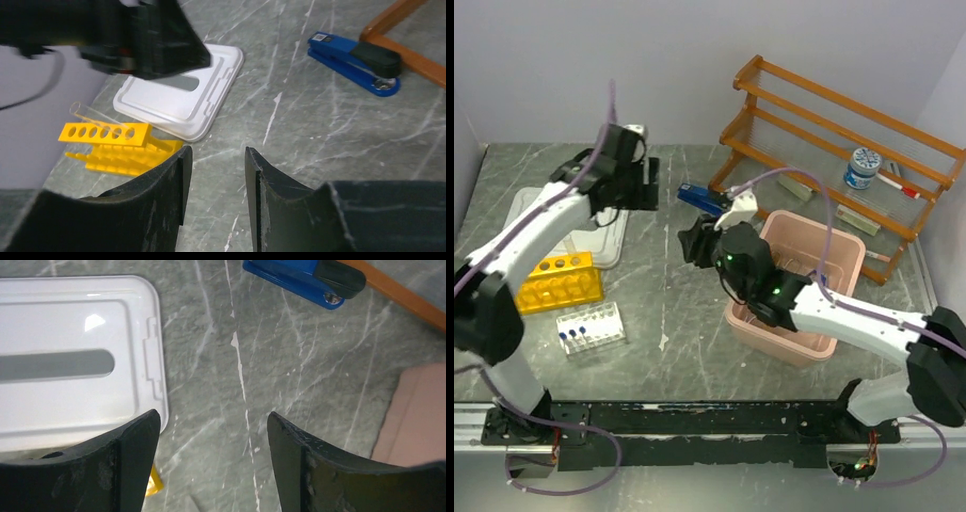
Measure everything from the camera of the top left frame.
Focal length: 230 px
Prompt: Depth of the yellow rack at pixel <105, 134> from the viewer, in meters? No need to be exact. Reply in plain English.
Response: From where the picture was taken, the yellow rack at pixel <105, 134> is about 0.41 m away.

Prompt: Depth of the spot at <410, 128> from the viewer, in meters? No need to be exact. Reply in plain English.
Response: From where the picture was taken, the spot at <410, 128> is about 0.29 m away.

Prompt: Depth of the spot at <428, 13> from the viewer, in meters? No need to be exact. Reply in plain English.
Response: From where the picture was taken, the spot at <428, 13> is about 0.35 m away.

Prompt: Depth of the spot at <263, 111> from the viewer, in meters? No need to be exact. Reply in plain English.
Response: From where the picture was taken, the spot at <263, 111> is about 0.39 m away.

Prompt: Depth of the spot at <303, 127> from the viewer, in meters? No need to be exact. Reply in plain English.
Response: From where the picture was taken, the spot at <303, 127> is about 0.35 m away.

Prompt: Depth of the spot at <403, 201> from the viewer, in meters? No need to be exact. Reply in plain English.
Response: From where the picture was taken, the spot at <403, 201> is about 0.03 m away.

